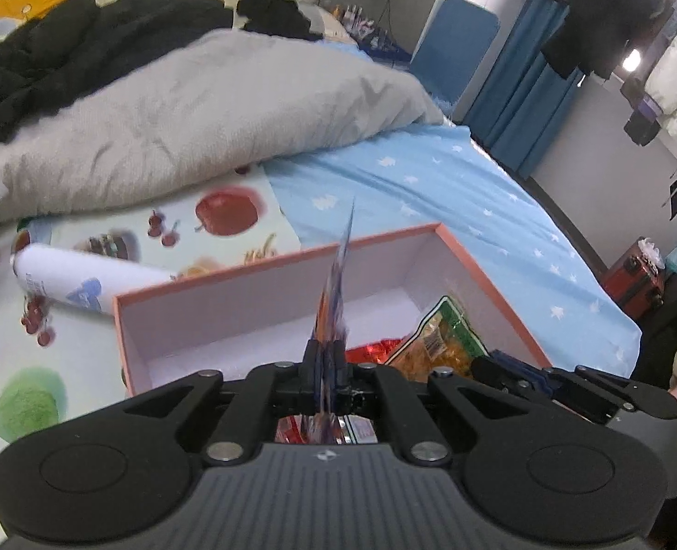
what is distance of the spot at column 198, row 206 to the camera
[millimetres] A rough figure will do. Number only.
436

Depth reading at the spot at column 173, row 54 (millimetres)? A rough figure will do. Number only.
488

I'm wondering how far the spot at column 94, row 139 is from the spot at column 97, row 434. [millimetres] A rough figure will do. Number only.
476

